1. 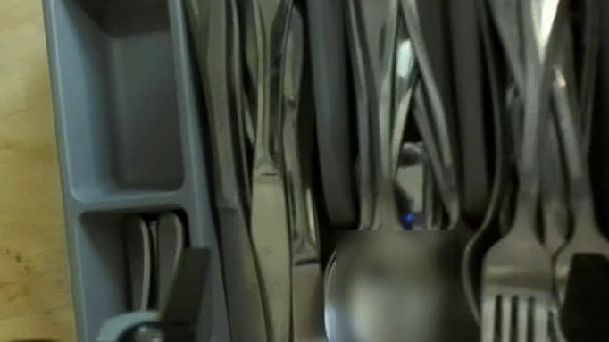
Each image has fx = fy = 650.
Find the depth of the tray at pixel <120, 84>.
35 centimetres.
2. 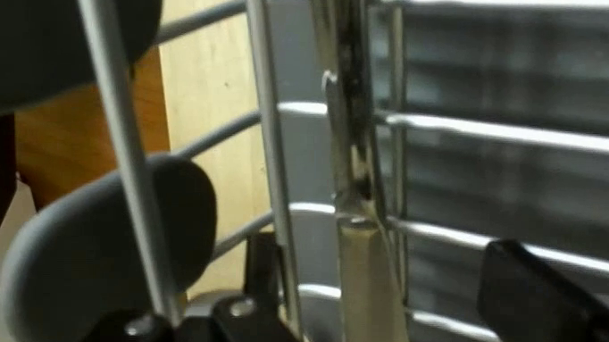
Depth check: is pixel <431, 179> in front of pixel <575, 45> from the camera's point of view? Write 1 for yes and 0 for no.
0
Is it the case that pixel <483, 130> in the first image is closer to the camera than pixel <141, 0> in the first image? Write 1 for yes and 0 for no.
1
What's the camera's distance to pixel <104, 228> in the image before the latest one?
33 centimetres.
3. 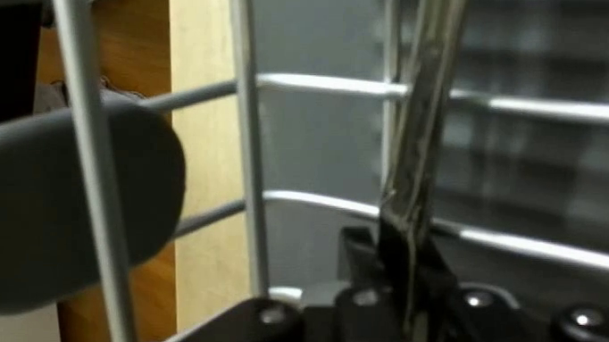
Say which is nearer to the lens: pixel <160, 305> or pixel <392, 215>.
Pixel <392, 215>.
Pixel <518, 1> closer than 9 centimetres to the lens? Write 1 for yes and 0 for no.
0
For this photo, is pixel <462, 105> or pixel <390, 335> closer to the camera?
Pixel <390, 335>.
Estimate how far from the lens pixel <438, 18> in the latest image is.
15 centimetres.
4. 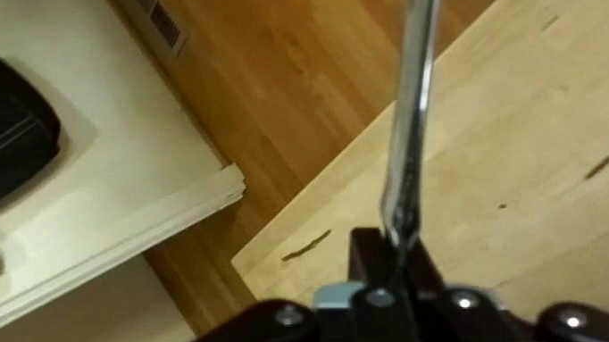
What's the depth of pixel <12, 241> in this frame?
165 centimetres.
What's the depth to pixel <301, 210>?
56 centimetres.
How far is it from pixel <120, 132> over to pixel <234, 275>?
74 centimetres.
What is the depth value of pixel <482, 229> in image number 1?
29 centimetres.
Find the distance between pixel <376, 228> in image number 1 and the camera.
30 centimetres.
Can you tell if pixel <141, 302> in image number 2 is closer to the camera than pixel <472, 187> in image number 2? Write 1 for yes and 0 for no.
1
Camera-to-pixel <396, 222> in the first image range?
30 centimetres.
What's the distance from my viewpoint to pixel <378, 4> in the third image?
18 centimetres.
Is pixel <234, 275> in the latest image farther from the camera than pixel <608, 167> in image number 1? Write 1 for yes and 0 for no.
1
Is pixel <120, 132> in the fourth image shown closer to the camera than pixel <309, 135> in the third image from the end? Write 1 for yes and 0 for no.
0
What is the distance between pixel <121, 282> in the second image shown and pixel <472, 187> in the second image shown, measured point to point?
11 centimetres.
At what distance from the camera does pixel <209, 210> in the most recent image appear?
205 centimetres.
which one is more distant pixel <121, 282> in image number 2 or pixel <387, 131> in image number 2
Pixel <387, 131> in image number 2.
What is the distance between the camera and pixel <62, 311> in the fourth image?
239 centimetres.
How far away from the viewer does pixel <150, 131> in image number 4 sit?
209 centimetres.
